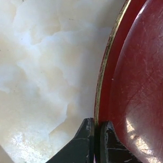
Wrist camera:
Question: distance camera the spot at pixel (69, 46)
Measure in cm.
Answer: ~15.7 centimeters.

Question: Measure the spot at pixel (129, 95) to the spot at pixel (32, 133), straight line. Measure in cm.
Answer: ~7.3 centimeters.

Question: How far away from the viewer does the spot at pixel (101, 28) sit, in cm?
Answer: ~15.4 centimeters.

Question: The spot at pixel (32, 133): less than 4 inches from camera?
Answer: No.

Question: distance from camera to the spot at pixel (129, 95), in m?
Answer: ~0.150 meters.

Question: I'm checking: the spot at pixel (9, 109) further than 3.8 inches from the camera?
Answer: Yes.

